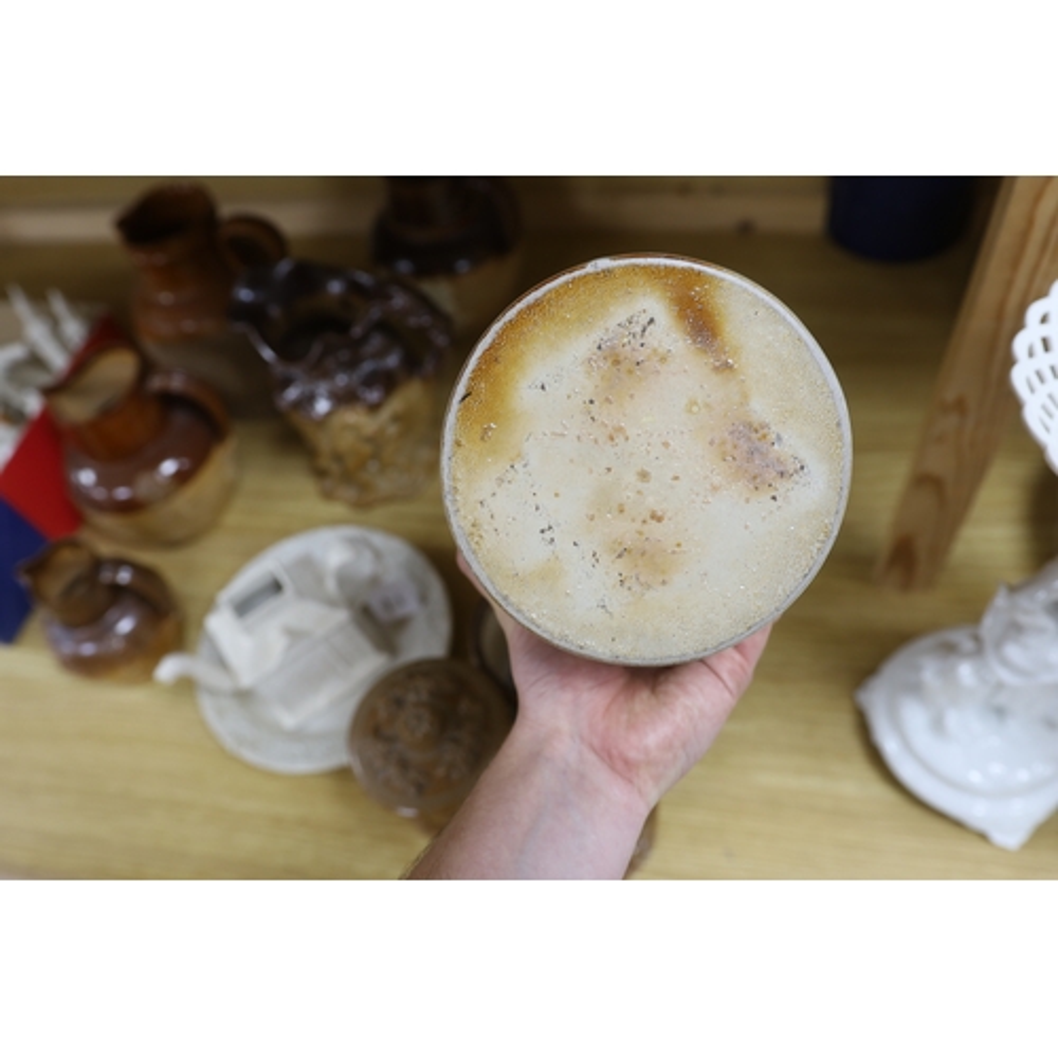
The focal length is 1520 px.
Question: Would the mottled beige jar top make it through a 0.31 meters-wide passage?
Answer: Yes.

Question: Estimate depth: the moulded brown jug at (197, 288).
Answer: About 0.963 meters from the camera.

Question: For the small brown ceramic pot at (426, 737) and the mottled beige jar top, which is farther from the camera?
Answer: It would be the small brown ceramic pot.

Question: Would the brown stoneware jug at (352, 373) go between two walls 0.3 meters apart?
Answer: Yes.

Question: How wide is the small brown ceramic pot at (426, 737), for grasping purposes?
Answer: Looks like 0.090 meters.

